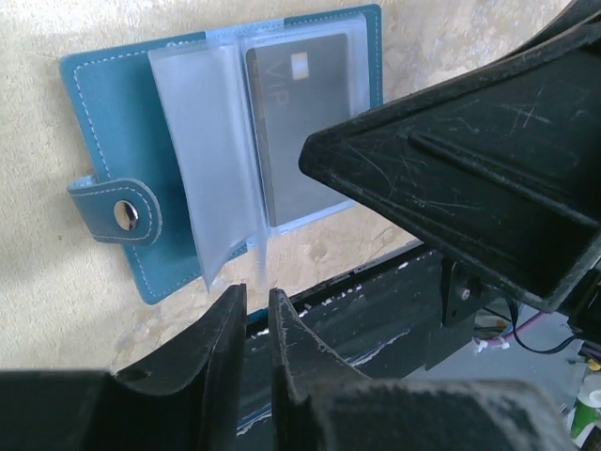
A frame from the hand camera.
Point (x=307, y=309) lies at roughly 260 millimetres from the camera.
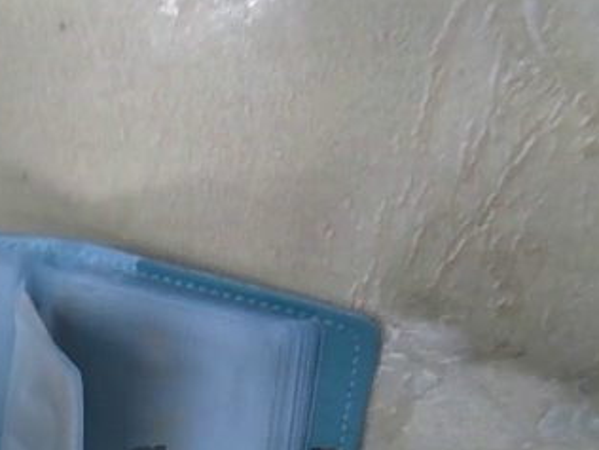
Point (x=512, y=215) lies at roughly 156 millimetres from the camera.
